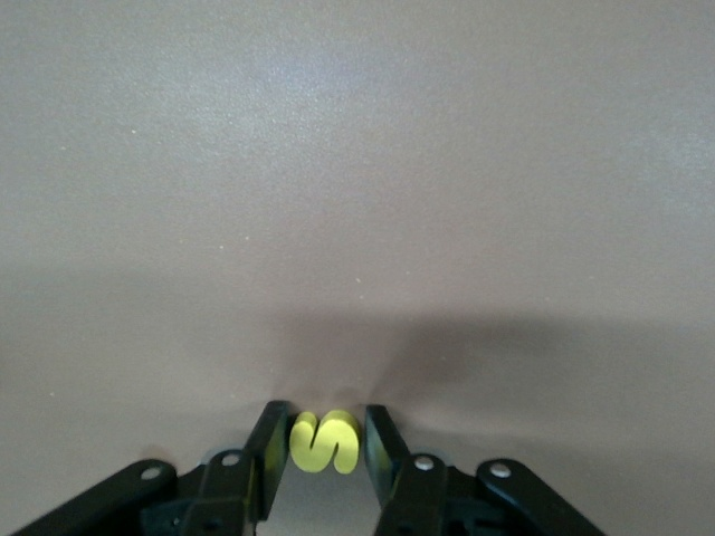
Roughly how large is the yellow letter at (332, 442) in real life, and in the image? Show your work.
Real span ≈ 2.4 cm
Endpoints: (289, 442), (359, 442)
Span in pixels = 359 − 289 = 70 px
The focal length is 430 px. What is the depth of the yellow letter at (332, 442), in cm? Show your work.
Depth = focal length × real span ÷ span in pixels = 430 × 2.4 ÷ 70 = 14.7 cm
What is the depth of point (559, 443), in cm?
15.4
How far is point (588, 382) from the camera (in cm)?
15.1
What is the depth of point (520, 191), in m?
0.146
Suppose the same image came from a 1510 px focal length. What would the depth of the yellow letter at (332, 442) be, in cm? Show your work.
Depth = focal length × real span ÷ span in pixels = 1510 × 2.4 ÷ 70 = 51.8 cm
